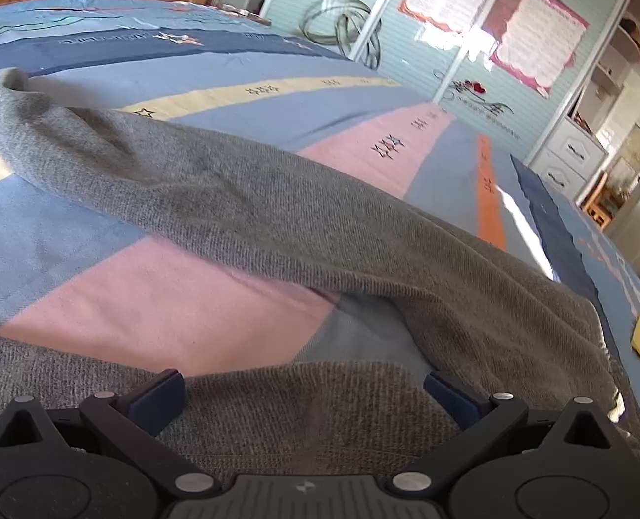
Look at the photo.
Who is nearer to the camera, the point at column 286, row 383 or the striped bedspread located at column 162, row 302?

the point at column 286, row 383

What is the direct line distance between the grey knitted sweater located at column 250, row 212 and the striped bedspread located at column 162, row 302, in inches?

3.9 inches

Looking at this photo, what's the depth of the grey knitted sweater located at column 250, row 212, in inches?

10.3 inches

